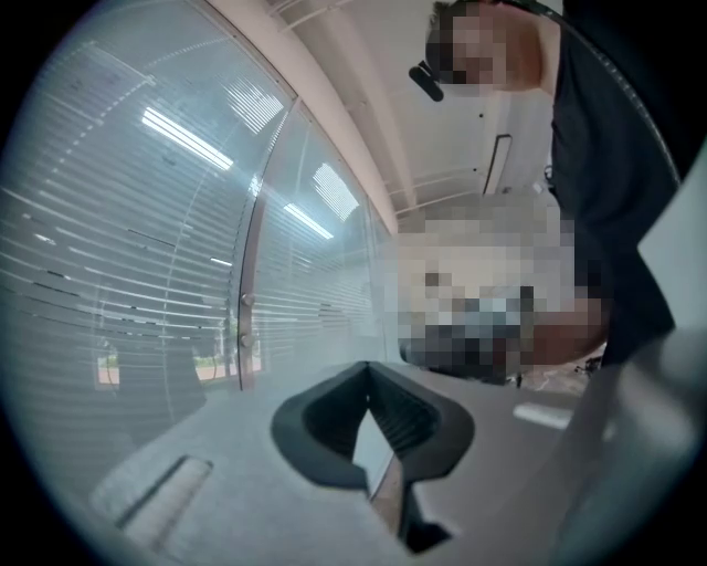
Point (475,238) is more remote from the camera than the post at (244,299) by 2466mm.
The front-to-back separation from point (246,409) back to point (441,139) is 1492mm.
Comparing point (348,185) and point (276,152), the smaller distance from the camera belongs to point (276,152).
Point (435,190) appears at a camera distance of 2767mm.
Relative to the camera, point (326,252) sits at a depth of 771mm.
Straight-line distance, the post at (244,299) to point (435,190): 3459mm.
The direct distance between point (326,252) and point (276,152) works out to 483mm.
